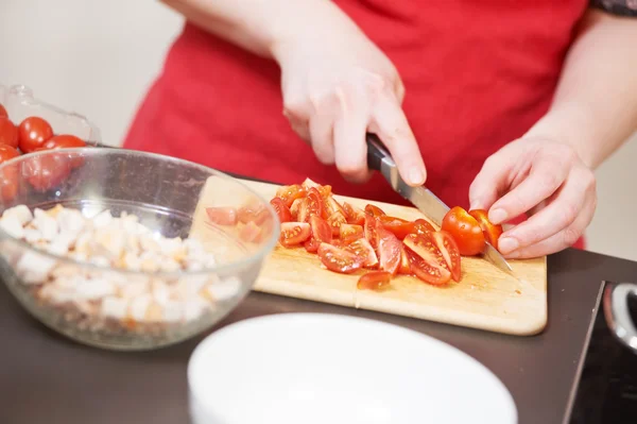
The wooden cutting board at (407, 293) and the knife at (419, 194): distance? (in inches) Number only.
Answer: 6.2
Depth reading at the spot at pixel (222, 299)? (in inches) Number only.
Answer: 30.0
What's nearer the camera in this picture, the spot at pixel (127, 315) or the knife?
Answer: spot at pixel (127, 315)
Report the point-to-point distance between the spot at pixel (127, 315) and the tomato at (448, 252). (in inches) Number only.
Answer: 12.0
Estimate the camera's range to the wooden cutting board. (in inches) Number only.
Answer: 35.2
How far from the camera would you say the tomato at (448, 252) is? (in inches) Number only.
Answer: 36.9
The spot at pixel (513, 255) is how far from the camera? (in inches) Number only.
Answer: 38.9
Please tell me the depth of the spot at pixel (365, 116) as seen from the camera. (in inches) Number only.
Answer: 41.0
